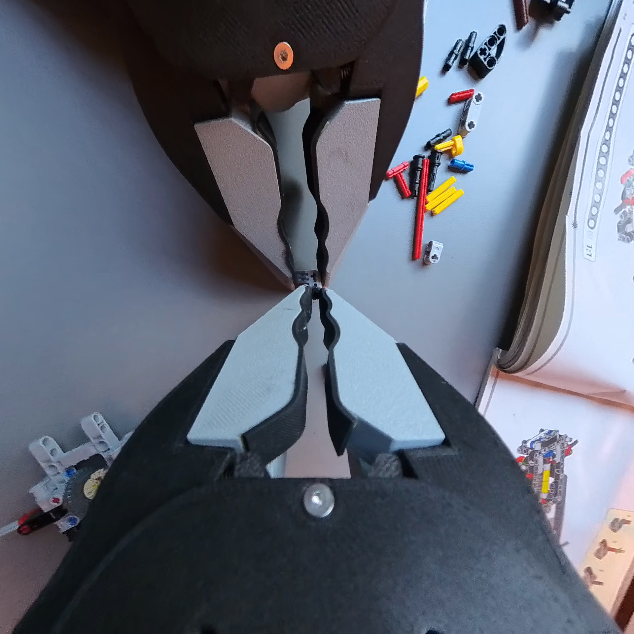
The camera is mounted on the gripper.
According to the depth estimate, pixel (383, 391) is 77 mm from the camera.
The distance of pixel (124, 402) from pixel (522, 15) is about 354 mm.
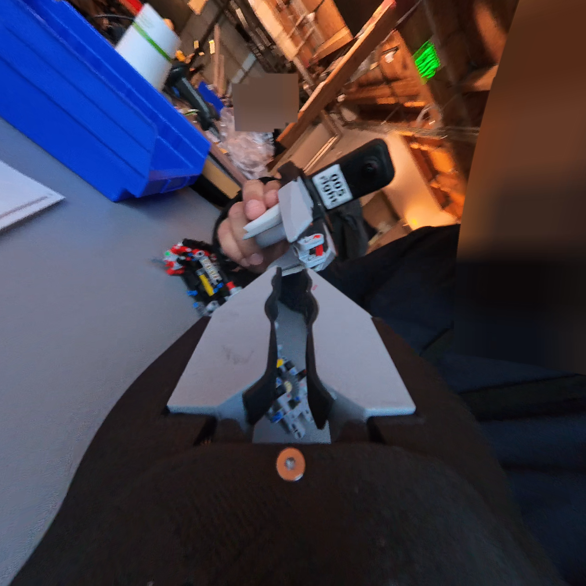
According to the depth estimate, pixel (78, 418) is 131 mm from the camera.
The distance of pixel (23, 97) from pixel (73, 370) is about 278 mm.
